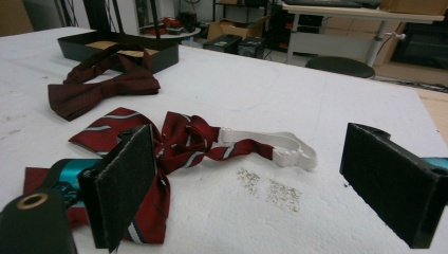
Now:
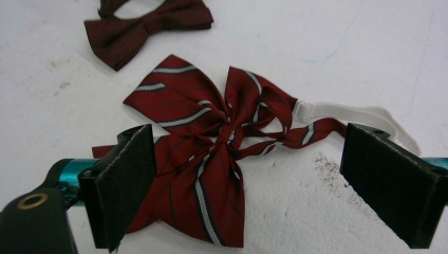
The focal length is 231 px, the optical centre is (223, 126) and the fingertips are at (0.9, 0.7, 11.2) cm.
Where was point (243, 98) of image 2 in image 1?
[175, 130]
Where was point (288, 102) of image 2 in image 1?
[212, 129]
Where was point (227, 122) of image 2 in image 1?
[160, 145]
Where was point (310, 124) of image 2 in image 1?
[231, 144]
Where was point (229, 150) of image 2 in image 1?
[159, 164]
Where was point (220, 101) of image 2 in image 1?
[157, 133]
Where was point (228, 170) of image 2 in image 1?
[156, 180]
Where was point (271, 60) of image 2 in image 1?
[204, 111]
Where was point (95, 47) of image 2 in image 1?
[53, 103]
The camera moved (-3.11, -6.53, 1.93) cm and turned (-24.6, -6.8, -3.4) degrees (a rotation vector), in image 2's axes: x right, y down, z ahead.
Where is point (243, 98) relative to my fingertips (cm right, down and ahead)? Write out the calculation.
In image 1: (175, 130)
Lens distortion: small
Without the rotation = (175, 130) rotated by (24.6, 6.8, 3.4) degrees = (203, 24)
Shift in y = 24 - 98 = -74 px
Pixels from centre = 24 - 126 = -102 px
Depth = (focal length * move down - pixels from centre * move ahead) / shift = (231 * (-6.53) - (-102) * 1.93) / (-74) = (-1508.43 - (-196.86)) / (-74) = -1311.57 / (-74) = 17.7 cm
Right of the camera = (x - centre x) * depth / focal length = (243 - 223) * 17.7 / 231 = 1.5 cm
Down from the camera = (y - centre y) * depth / focal length = (98 - 126) * 17.7 / 231 = -2.1 cm
From the fingertips = (right, down, depth) - fingertips = (1.5, -2.1, 17.7) - (0.9, 0.7, 11.2) = (0.6, -2.8, 6.5) cm
Between the fingers? no
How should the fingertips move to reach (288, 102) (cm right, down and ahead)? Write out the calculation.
In image 1: (212, 129)
Lens distortion: small
Without the rotation = (212, 129) rotated by (24.6, 6.8, 3.4) degrees = (243, 24)
Shift in y = 24 - 102 = -78 px
Pixels from centre = 24 - 126 = -102 px
Depth = (focal length * move down - pixels from centre * move ahead) / shift = (231 * (-6.53) - (-102) * 1.93) / (-78) = (-1508.43 - (-196.86)) / (-78) = -1311.57 / (-78) = 16.8 cm
Right of the camera = (x - centre x) * depth / focal length = (288 - 223) * 16.8 / 231 = 4.7 cm
Down from the camera = (y - centre y) * depth / focal length = (102 - 126) * 16.8 / 231 = -1.7 cm
From the fingertips = (right, down, depth) - fingertips = (4.7, -1.7, 16.8) - (0.9, 0.7, 11.2) = (3.8, -2.4, 5.6) cm
Between the fingers? no
